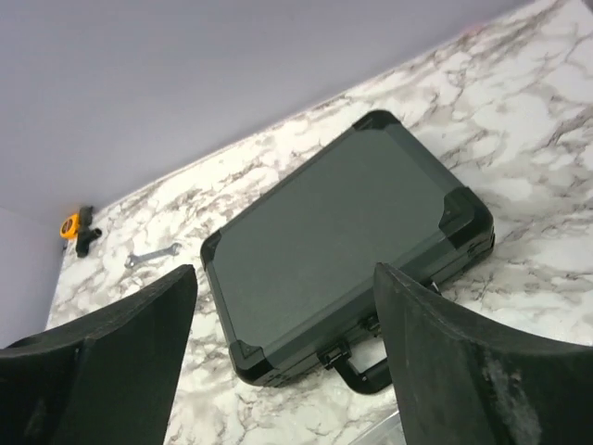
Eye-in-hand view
- Could you check if the point at 230,164 is closer to the camera than 300 millimetres? Yes or no?
- No
- Can you tell how far the point at 109,127 is from the camera (millimetres)?
- 678 millimetres
- Roughly how far is the small wrench at 155,255 from the point at 230,164 in the actual scene (millimetres)?
- 231 millimetres
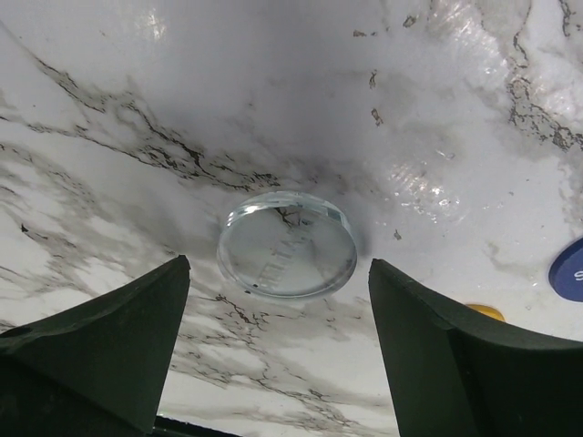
- Could you check if the point at 254,133 is closer to the camera than 87 millimetres? Yes or no?
- No
- Can you tell how far the point at 158,160 is from the camera (millimetres)?
- 127 millimetres
- Roughly how far is the point at 158,160 from the point at 329,44 in the actual scene (millimetres)?
- 70 millimetres
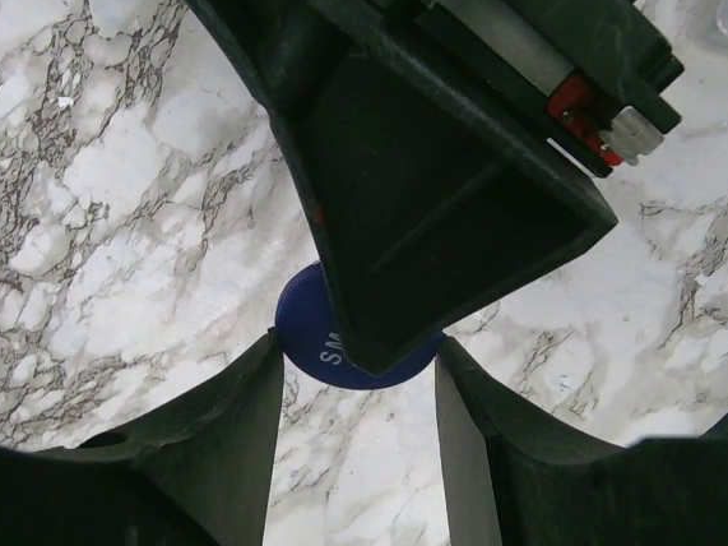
- Could you check if the small blue round disc at 310,338 is closer to the camera than 310 millimetres? Yes or no?
- Yes
- Can you tell how far the point at 162,384 is from the camera (millimetres)?
- 300 millimetres
- Roughly how far is the point at 92,389 from the small blue round disc at 310,338 in the actual scene (millimetres)?
- 226 millimetres
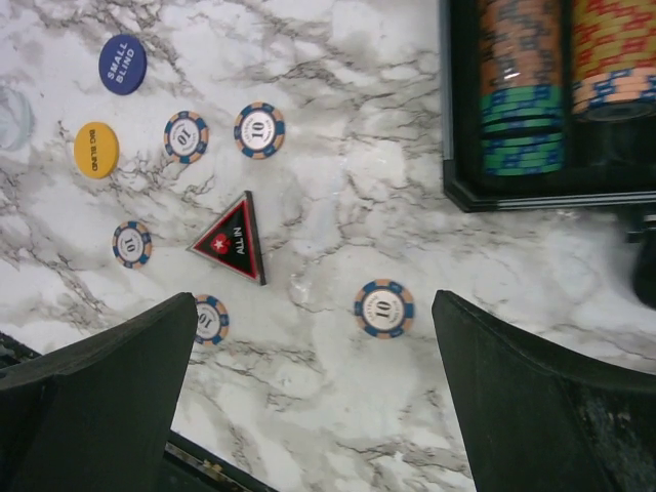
- Could you check if the point at 450,140 is closer to the camera than 100 millimetres? Yes or no?
- No
- Can you tell how far the triangular all-in marker at 231,240 is from the camera (millimetres)?
- 298 millimetres
- Roughly how far is the triangular all-in marker at 231,240 from the point at 450,140 in the actual scene (millimetres)?
- 172 millimetres
